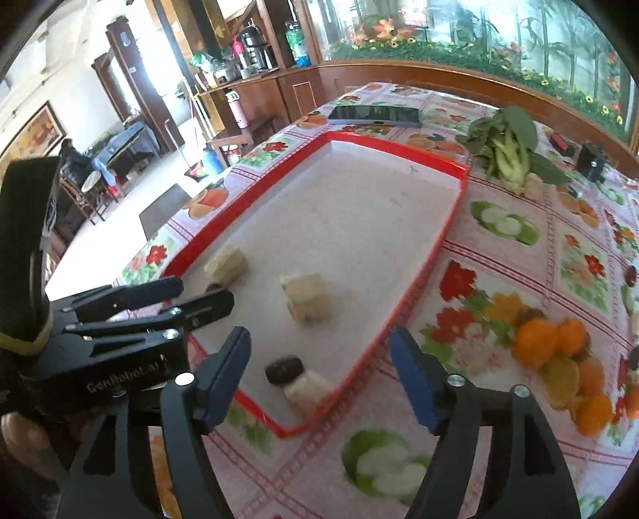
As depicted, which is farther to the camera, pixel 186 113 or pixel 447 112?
pixel 186 113

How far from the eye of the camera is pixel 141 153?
2839 mm

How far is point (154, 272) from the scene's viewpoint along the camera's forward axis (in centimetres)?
25.9

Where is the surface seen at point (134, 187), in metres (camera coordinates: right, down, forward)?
(-2.476, -1.064, 2.529)

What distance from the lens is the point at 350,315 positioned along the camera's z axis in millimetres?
184

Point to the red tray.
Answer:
[435,256]

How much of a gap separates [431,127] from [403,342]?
389mm

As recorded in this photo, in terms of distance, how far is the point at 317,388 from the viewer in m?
0.137

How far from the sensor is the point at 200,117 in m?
1.648

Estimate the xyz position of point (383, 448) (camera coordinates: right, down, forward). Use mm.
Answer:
(43, 120, 125)

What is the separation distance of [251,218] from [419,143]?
26.0 centimetres

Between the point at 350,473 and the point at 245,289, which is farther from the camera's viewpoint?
the point at 245,289

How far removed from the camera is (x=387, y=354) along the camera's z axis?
16.2 cm

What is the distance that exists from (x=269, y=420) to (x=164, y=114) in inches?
150.71

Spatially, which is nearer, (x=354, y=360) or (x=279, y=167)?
(x=354, y=360)

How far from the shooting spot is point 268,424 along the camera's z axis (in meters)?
0.124

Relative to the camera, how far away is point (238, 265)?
0.217 metres

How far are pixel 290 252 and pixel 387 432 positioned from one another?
0.572ft
